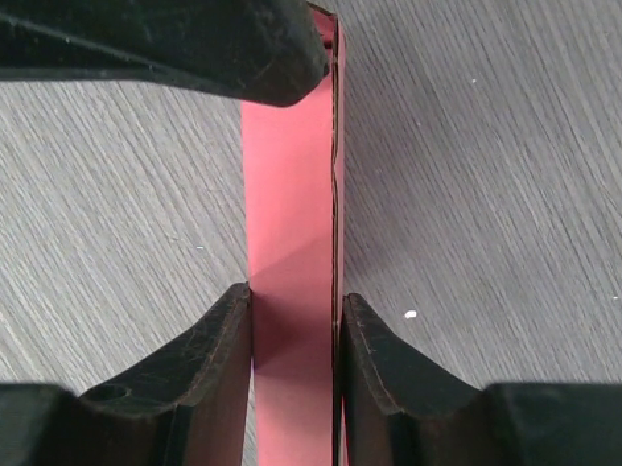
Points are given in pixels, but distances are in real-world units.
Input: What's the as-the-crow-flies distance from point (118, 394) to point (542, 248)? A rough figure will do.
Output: Approx. 7 inches.
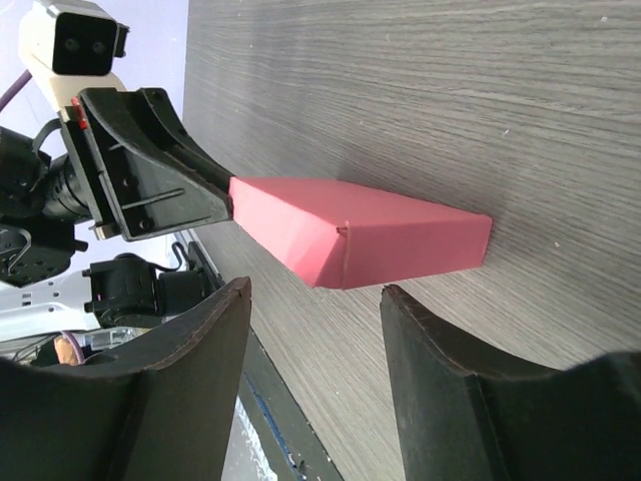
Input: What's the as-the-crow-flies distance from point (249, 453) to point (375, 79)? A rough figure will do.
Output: Approx. 17 inches.
